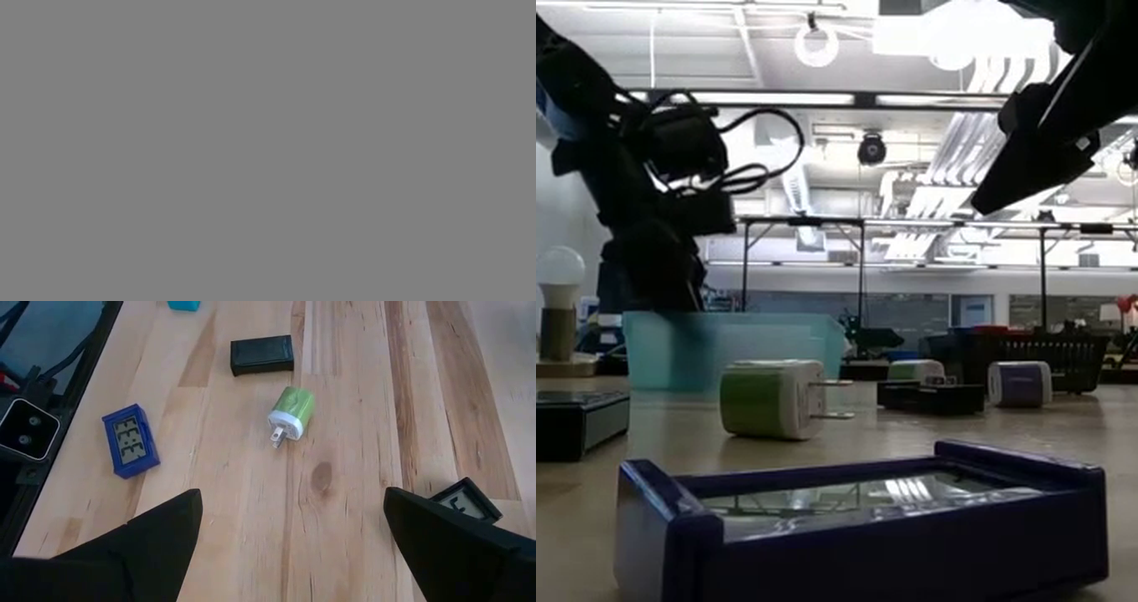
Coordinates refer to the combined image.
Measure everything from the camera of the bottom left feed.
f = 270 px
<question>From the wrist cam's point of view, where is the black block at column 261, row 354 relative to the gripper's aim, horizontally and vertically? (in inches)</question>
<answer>0.9 to the left, then 2.0 up</answer>
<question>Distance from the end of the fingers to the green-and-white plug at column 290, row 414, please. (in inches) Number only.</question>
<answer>4.8</answer>
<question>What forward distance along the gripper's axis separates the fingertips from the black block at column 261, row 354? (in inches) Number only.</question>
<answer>7.4</answer>
